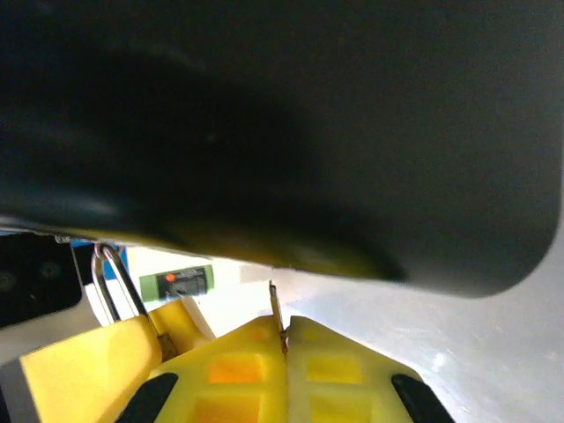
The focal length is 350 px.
Does the camera see point (419, 327) from a shorter distance than point (96, 356)? -> No
For the log: distance between point (96, 356) and point (419, 327) in cm? A rough figure will do. Don't use digits. -> Twelve centimetres
What distance is point (153, 324) from the camera at in cm? A rough figure will do. Don't use digits. -> Ten centimetres
From point (279, 294), how far is point (119, 331) in cm? A rough figure will do. Don't use digits. -> Nineteen centimetres
What depth does the camera see point (279, 294) at in cm? A rough figure will do. Don't use digits. -> Twenty-eight centimetres
Which is farther away in this picture, point (119, 331) or point (16, 252)? -> Point (16, 252)
please estimate depth for point (79, 355)
(Unit: cm) A rough figure will do. Don't use digits. -> Ten centimetres
If you stretched a string from point (79, 355) straight to point (153, 324), how long would it be in cm? A rough figure will do. Don't use digits. -> Two centimetres
